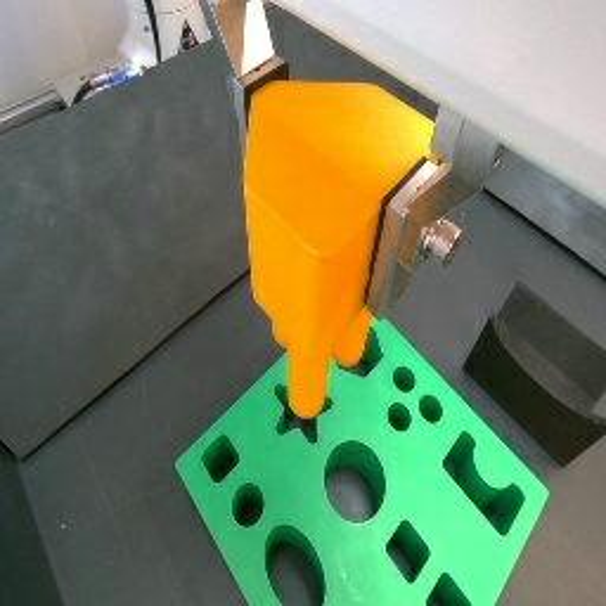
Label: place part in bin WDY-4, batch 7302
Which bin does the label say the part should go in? Bin WDY-4
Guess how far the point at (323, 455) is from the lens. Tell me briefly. Depth: 13.0 inches.
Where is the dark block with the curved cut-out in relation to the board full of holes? The dark block is next to the board, on the dark grey surface.
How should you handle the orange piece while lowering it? Grip firmly, align its prongs, lower gently
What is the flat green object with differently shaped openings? A shape-sorting hole board
